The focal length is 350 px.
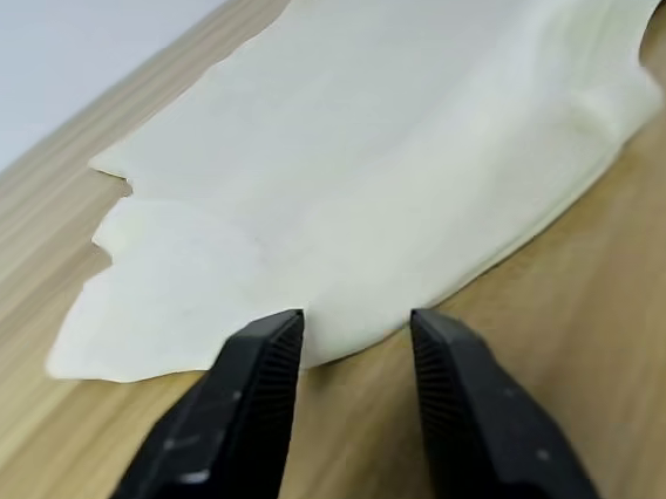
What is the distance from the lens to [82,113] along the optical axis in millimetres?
473

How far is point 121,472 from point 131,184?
201 mm

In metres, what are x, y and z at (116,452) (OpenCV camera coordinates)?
(-0.077, 0.073, 0.126)

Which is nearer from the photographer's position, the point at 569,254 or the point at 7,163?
the point at 569,254

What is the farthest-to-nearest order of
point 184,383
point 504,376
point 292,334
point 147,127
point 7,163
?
point 7,163, point 147,127, point 184,383, point 292,334, point 504,376

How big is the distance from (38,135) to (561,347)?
57.8 centimetres

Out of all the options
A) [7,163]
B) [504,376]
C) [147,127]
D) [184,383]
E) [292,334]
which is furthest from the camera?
[7,163]

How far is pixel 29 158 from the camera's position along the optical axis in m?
0.438

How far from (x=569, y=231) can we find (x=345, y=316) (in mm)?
83

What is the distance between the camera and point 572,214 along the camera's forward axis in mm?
123

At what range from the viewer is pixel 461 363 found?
0.065 m

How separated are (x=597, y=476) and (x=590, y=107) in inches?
4.88

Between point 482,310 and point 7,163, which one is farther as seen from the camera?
point 7,163

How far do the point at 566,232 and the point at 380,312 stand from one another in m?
0.071

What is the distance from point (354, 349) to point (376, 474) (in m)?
0.035

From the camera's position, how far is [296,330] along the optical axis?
87mm

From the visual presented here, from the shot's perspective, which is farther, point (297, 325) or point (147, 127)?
point (147, 127)

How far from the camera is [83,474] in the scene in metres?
0.126

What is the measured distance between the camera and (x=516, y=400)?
0.057 metres

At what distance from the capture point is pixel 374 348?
0.359 feet

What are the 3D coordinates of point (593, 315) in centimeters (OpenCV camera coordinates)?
(7.7, 2.0, 10.0)

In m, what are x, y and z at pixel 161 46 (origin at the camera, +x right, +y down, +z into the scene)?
(-0.227, -0.269, 0.508)

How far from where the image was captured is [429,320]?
81 mm
